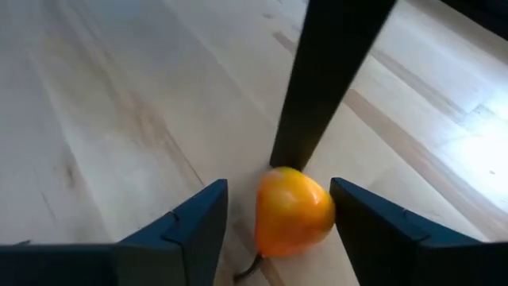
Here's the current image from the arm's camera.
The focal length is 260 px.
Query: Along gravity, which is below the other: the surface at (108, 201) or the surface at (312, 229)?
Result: The surface at (108, 201).
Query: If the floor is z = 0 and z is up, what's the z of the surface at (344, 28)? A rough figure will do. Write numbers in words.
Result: Eight centimetres.
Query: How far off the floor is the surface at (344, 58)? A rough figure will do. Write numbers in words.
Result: Eight centimetres.
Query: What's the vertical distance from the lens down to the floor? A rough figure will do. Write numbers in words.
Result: Twelve centimetres.
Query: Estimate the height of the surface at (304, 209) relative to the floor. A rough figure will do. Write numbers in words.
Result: Three centimetres.
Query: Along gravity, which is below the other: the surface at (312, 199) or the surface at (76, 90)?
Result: The surface at (76, 90).
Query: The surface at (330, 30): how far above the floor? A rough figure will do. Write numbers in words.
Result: Eight centimetres.
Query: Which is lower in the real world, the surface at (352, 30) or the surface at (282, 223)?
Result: The surface at (282, 223).
